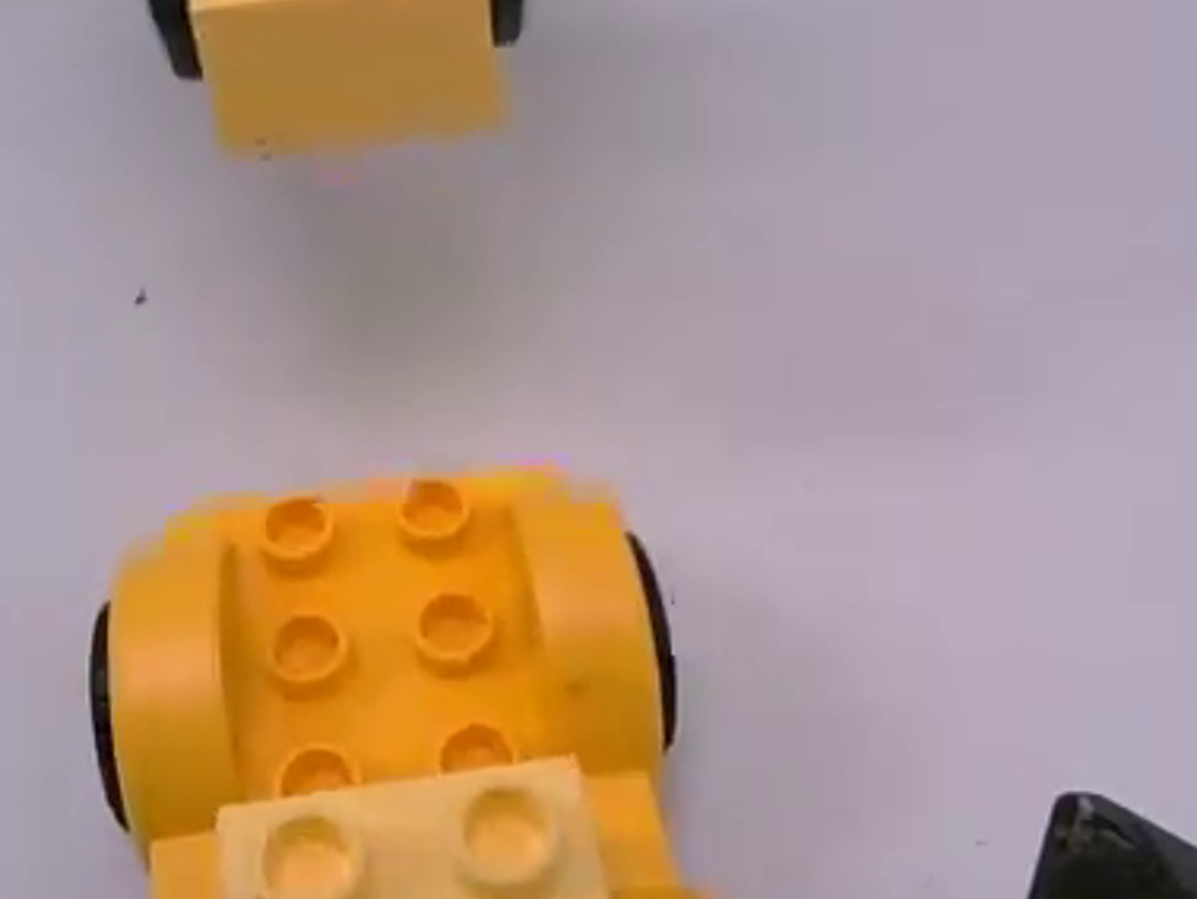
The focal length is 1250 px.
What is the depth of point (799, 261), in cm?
20.5
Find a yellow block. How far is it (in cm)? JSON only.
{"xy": [378, 631], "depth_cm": 13.7}
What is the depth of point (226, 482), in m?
0.179
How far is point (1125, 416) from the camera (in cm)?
18.1
